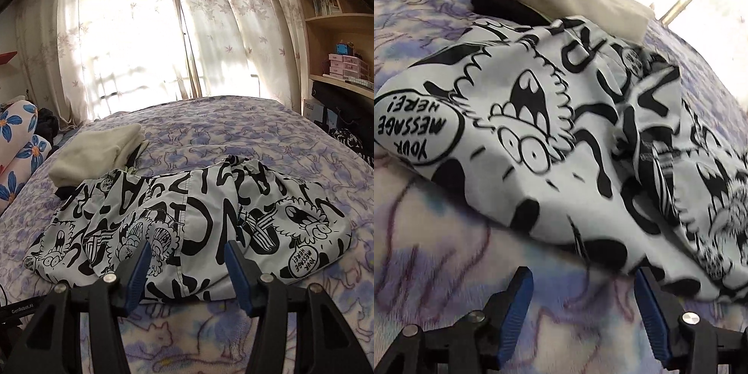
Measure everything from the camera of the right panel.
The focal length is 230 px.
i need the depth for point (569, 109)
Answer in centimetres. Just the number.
17.8
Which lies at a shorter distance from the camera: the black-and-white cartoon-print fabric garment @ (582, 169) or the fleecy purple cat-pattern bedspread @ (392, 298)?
fleecy purple cat-pattern bedspread
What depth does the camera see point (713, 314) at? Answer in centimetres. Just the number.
16.4
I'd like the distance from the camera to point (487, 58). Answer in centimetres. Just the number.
13.7
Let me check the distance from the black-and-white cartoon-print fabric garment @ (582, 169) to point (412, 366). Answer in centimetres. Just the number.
13.5
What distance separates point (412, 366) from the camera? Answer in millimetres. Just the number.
44
